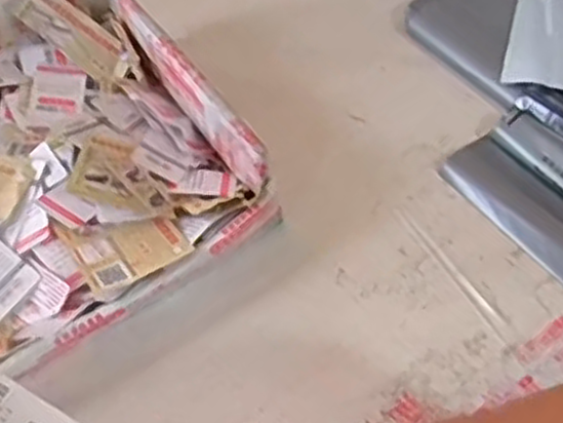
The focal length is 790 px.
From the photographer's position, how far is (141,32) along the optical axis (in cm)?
82.7

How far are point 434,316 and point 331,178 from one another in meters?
0.189

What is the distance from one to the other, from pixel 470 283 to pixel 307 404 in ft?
0.658

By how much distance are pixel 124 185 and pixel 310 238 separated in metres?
0.197

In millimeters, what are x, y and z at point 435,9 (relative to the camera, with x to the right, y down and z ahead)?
(187, -246, 950)

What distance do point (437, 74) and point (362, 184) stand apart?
0.637ft

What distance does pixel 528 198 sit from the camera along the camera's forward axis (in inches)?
33.06

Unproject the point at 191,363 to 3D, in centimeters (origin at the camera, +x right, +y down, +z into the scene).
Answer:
(-8.3, 13.9, 74.1)

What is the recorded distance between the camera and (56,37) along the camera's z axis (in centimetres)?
85.9

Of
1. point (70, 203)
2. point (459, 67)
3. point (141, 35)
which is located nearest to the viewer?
point (70, 203)

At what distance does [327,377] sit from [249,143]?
226 mm

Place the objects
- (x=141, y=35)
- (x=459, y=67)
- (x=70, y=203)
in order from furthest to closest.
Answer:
1. (x=459, y=67)
2. (x=141, y=35)
3. (x=70, y=203)

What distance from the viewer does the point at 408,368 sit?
740mm

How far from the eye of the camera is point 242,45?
96.5 centimetres

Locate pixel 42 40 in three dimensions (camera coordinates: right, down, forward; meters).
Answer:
(-0.260, -0.187, 0.856)

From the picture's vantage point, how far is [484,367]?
742 millimetres

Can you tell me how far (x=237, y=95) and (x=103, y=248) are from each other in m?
0.280

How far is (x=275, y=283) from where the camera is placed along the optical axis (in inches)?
31.02

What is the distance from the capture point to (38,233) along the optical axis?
2.392 feet

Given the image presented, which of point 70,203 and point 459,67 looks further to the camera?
point 459,67

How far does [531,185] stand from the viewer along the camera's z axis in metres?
0.845

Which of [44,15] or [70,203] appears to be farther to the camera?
[44,15]
